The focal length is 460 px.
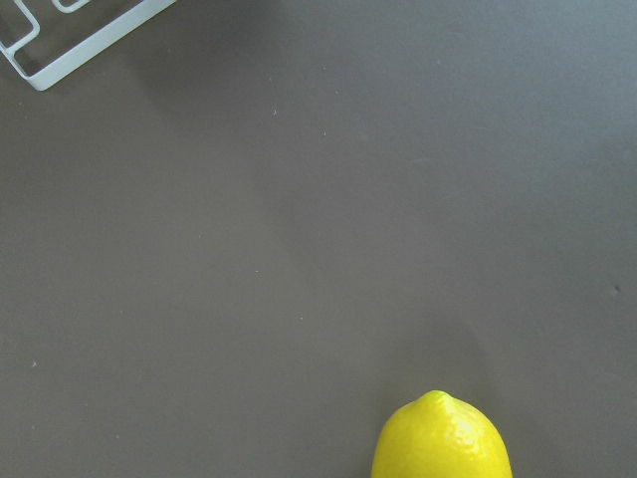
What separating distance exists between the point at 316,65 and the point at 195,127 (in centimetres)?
8.5

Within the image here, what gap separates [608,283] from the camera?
0.273 meters

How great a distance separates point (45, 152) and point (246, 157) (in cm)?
12.0

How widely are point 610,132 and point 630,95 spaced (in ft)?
0.103

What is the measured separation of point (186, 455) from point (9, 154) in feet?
0.667

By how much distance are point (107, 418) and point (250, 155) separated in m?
0.167

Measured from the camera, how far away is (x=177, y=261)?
0.875 feet

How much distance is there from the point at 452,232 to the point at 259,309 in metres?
0.122

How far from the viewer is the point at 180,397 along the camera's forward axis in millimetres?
253

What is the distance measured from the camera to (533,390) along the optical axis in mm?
260

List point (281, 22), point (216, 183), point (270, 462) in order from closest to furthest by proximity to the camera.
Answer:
point (270, 462) → point (216, 183) → point (281, 22)

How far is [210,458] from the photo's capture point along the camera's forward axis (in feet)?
0.812

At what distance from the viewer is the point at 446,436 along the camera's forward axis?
0.660 feet

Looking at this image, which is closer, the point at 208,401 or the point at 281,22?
the point at 208,401

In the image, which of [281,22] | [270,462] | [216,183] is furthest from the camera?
[281,22]

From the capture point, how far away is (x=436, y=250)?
273 mm

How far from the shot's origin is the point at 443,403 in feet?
0.696

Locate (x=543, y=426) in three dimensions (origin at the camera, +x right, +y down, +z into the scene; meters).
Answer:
(0.125, 0.103, 0.257)

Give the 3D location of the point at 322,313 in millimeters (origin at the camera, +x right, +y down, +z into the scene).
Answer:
(2, 41, 264)

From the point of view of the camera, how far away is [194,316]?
0.261m

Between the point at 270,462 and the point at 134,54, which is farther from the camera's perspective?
the point at 134,54

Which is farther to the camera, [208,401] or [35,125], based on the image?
[35,125]

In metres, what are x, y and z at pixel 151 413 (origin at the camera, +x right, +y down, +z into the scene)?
(-0.091, 0.093, 0.251)
